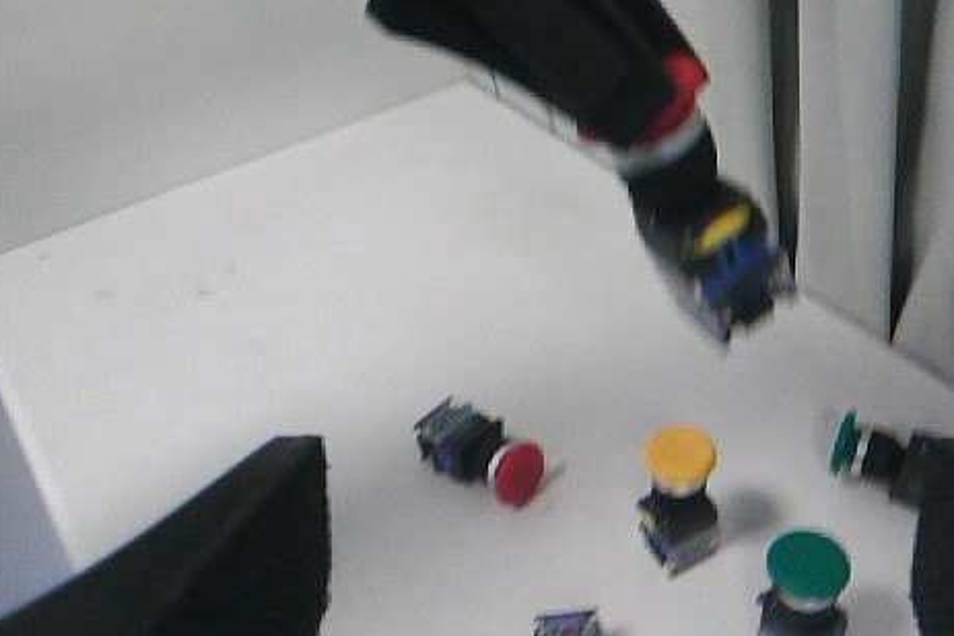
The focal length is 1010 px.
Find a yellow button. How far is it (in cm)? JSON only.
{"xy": [680, 453], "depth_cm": 52.1}
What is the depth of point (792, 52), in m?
0.660
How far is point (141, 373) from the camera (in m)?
0.714
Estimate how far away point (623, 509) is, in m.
0.594
